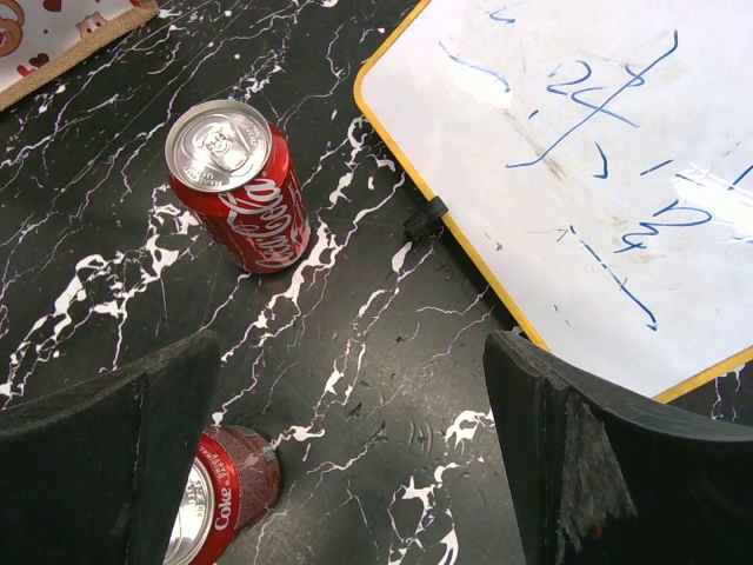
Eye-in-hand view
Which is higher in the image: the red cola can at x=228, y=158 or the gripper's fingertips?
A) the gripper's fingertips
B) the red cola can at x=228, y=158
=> B)
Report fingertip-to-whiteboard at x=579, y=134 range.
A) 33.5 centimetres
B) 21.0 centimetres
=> B)
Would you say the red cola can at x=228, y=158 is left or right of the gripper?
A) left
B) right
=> A)
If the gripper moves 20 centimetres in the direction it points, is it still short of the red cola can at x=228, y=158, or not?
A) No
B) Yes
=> A)
